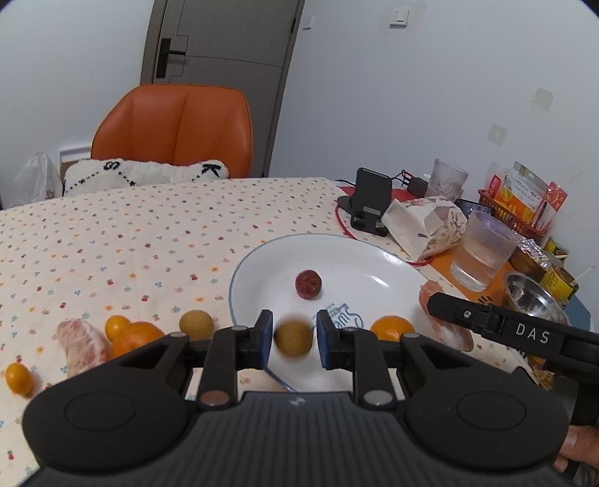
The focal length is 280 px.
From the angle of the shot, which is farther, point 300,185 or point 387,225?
point 300,185

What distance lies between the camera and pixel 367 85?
3.342 ft

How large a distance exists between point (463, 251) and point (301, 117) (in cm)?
135.6

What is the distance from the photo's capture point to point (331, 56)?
1.158m

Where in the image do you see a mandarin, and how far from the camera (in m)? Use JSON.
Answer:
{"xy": [392, 328], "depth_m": 0.207}

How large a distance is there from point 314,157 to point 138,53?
3.808 feet

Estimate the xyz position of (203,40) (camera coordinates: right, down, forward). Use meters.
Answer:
(-0.519, -1.158, 1.150)

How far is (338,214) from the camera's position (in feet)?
1.463

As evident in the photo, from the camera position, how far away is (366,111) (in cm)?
105.5

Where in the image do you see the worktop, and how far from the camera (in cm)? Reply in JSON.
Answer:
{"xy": [150, 232], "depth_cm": 30.9}

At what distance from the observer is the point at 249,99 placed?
4.948 feet

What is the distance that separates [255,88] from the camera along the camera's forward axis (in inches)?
58.35

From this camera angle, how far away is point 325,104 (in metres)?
1.266

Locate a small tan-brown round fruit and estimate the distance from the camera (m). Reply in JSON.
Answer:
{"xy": [293, 337], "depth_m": 0.137}

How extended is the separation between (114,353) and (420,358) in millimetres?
184

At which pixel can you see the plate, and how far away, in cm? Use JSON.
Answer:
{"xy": [393, 270], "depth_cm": 29.2}

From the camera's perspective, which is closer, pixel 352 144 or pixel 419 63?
pixel 419 63

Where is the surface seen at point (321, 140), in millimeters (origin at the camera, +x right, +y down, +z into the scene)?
(121, -560, 1341)

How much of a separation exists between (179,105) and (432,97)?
818 millimetres

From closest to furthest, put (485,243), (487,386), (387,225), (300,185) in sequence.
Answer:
(487,386) → (485,243) → (387,225) → (300,185)

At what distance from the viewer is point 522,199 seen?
548mm
